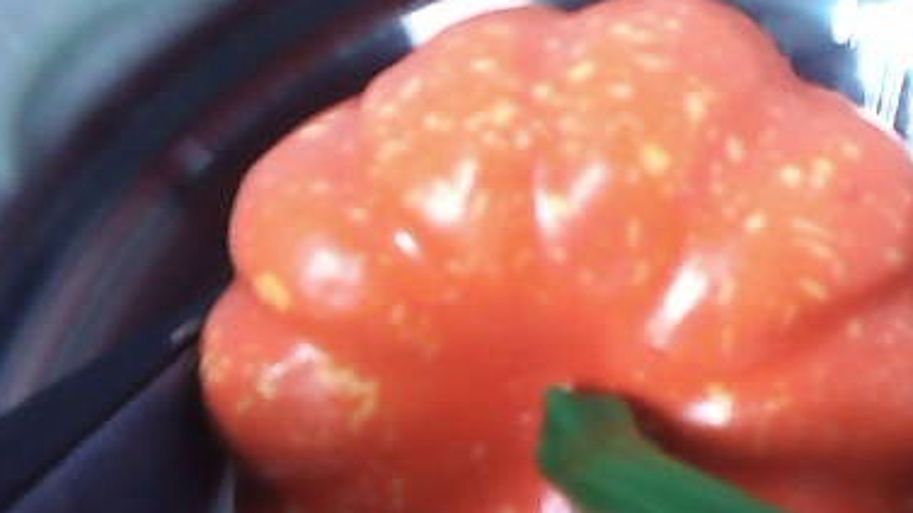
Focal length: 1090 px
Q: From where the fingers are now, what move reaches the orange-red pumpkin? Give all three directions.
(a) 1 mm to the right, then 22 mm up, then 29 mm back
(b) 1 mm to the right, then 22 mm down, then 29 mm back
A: a
